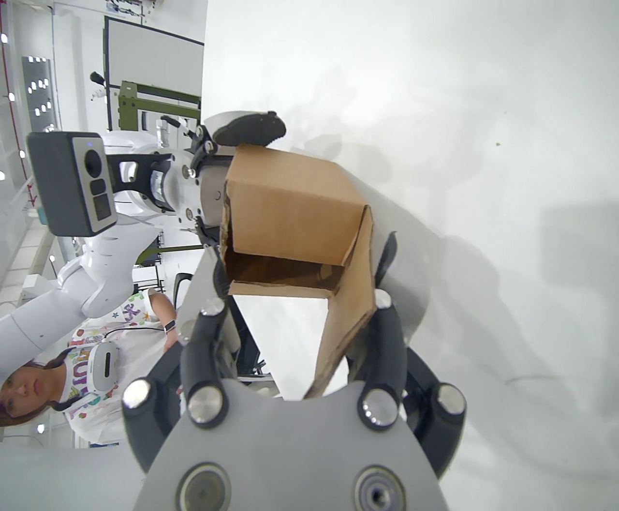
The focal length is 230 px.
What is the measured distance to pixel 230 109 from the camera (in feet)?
1.23

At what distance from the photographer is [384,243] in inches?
6.63

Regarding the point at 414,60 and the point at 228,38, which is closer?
the point at 414,60

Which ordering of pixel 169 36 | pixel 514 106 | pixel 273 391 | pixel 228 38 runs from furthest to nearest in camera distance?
pixel 169 36 → pixel 273 391 → pixel 228 38 → pixel 514 106

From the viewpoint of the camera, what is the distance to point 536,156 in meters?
0.09

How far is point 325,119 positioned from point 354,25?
6.9cm

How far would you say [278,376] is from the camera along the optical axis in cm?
35.6

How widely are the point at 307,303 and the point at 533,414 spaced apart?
199mm

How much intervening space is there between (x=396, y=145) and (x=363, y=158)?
2.9 centimetres

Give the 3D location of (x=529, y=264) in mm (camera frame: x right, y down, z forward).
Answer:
(109, 10, 100)

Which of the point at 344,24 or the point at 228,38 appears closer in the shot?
the point at 344,24

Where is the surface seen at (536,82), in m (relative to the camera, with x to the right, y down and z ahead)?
(0.105, -0.071, 0.089)

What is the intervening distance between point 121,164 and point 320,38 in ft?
0.70

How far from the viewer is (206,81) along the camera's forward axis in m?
0.46

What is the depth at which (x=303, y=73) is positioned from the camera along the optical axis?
22.0 centimetres

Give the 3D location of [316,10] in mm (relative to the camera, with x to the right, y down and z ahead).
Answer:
(16, -209, 195)

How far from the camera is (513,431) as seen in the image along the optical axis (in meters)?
0.11

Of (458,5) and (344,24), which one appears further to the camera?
(344,24)

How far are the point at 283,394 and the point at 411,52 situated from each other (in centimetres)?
42.3

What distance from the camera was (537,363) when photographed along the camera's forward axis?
0.325 ft

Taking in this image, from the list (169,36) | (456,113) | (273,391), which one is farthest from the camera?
(169,36)

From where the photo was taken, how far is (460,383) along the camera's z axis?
0.13 metres

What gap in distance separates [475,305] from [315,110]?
0.658 feet
